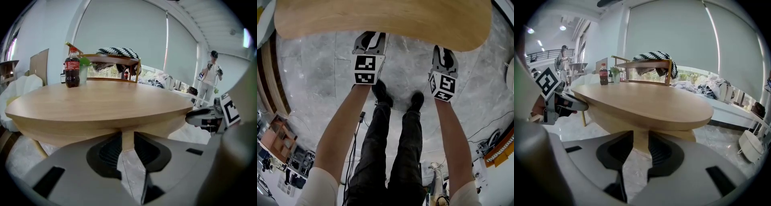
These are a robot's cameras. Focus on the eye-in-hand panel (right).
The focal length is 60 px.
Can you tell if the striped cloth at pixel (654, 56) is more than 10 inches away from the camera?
yep
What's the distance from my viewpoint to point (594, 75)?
50.0 inches
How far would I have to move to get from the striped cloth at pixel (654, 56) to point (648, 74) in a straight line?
34.9 inches
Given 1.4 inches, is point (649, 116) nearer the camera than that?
nope
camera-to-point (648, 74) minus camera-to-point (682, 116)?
47.8 inches
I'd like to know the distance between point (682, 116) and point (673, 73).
23.4 inches
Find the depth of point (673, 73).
20.8 inches
